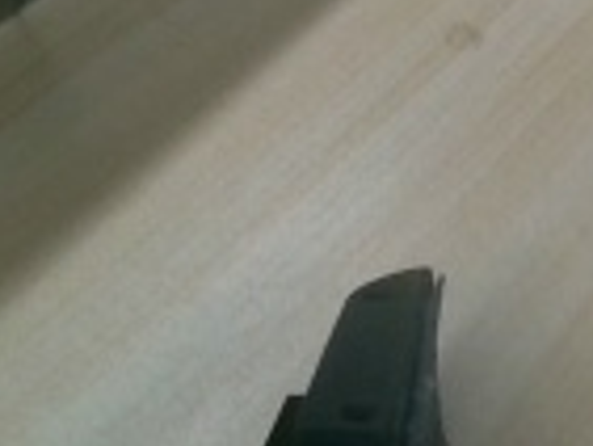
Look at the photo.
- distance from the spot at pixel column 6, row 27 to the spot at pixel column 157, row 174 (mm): 33
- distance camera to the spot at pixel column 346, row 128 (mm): 146
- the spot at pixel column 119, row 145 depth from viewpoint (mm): 142
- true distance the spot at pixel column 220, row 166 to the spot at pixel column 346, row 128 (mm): 21
